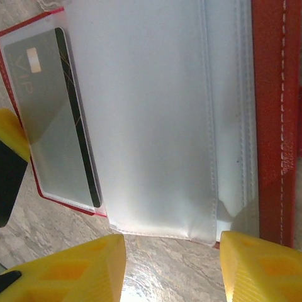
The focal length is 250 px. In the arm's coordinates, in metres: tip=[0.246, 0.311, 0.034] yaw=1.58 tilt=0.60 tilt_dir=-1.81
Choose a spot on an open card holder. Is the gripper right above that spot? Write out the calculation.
Open card holder: at (275, 125)
Going straight down, the gripper lands at: (189, 227)
Gap right in the picture: about 0.029 m
Gap up in the picture: about 0.046 m
Picture right, in the arm's axes = (cos(yaw), sin(yaw)) = (cos(1.58), sin(1.58)) = (-0.009, 1.000)
Picture up, in the arm's axes = (-sin(yaw), cos(yaw)) = (-1.000, -0.009)
Move = gap right * picture right + gap up * picture up = 0.029 * (-0.009, 1.000) + 0.046 * (-1.000, -0.009) = (-0.046, 0.029) m
Target = tip + move = (0.246, 0.311) + (-0.046, 0.029) = (0.200, 0.340) m
Distance to move = sqrt((-0.046)^2 + 0.029^2) = 0.054 m
Lined up (within 0.02 m)? 0.054 >= 0.02, so no
